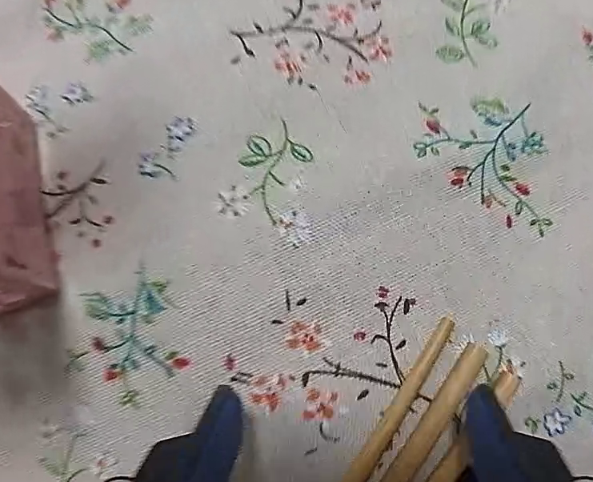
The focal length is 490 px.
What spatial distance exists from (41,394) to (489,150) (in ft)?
0.55

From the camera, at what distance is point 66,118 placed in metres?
0.16

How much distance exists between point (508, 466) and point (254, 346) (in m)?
0.08

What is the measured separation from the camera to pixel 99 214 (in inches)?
6.02

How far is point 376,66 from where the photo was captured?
0.526ft

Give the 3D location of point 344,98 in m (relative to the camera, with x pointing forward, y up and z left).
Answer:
(0.158, 0.047, -0.015)

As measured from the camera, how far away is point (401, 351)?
140mm

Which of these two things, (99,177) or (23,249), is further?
(99,177)

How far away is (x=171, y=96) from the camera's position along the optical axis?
0.527 feet

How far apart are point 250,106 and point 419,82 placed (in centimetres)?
5.8

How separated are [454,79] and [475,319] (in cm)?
8.2

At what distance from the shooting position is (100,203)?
15.4cm

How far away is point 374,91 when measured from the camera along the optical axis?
6.23 inches

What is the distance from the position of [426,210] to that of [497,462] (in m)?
0.08

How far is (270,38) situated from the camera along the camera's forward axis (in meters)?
0.16

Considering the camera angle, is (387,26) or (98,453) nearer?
(98,453)

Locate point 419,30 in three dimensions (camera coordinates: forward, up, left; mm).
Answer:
(164, 77, -43)

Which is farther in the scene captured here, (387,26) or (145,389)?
(387,26)

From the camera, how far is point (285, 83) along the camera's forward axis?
0.524 ft

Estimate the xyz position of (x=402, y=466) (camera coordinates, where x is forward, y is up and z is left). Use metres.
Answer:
(0.128, -0.064, -0.029)

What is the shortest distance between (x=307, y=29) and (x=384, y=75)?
0.03 m
